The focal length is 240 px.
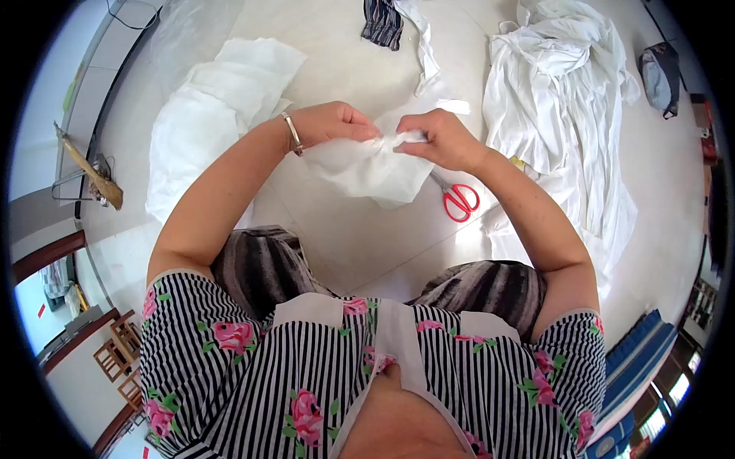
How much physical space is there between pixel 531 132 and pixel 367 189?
50.7 centimetres

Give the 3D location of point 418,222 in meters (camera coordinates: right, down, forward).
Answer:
(0.137, 0.016, 0.632)

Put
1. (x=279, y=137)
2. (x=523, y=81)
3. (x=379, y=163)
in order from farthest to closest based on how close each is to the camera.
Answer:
(x=523, y=81), (x=379, y=163), (x=279, y=137)

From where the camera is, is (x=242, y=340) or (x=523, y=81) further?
(x=523, y=81)

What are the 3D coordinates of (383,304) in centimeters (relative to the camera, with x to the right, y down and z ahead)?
(1.9, 10.8, 27.7)

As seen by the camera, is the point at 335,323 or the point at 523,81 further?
the point at 523,81

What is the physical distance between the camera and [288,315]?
22.5cm

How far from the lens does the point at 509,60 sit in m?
0.467

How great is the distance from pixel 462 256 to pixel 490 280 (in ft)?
1.234

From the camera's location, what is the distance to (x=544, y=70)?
418 mm

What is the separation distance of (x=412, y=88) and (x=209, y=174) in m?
0.526

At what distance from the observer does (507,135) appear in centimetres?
52.0

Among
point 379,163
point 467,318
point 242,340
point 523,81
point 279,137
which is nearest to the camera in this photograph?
point 242,340

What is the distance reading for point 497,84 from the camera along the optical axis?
0.498 m

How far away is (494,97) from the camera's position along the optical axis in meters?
0.513

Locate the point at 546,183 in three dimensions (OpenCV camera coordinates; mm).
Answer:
(507, -97, 524)

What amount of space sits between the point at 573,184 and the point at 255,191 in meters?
0.831

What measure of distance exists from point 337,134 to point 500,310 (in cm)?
29.8

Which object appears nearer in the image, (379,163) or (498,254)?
(379,163)

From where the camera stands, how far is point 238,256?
276 mm

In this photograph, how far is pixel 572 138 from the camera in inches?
19.63

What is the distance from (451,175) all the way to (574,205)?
1.517ft

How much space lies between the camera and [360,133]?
28.1 cm
